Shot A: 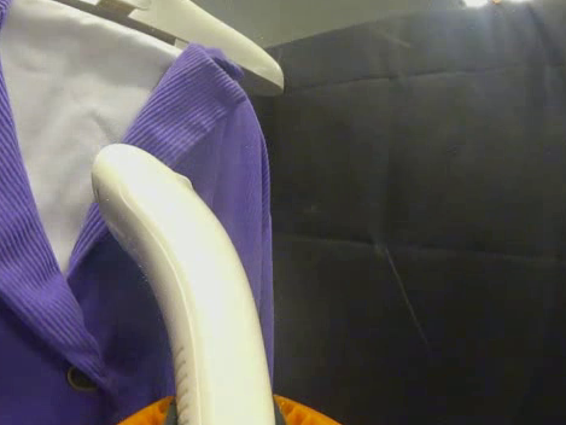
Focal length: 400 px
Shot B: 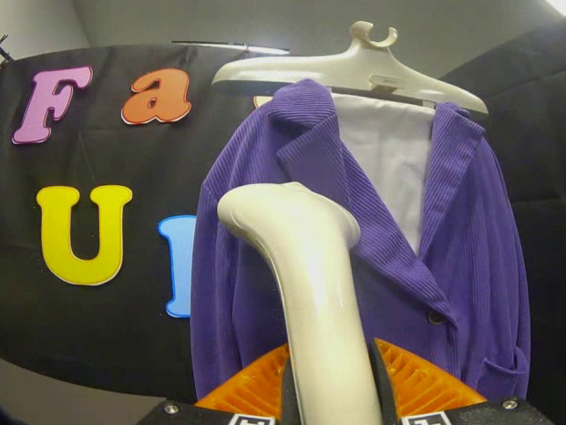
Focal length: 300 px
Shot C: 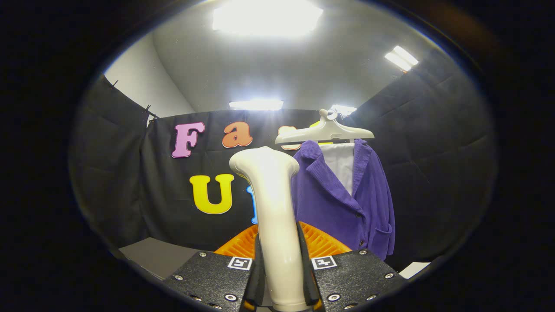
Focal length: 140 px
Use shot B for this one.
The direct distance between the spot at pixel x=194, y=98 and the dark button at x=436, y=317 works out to 91.2 cm.
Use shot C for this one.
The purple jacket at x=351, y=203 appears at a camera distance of 33.6 cm.
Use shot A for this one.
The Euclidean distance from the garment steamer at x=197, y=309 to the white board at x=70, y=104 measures 18.7 cm.
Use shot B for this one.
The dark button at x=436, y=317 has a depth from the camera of 23.5 cm.
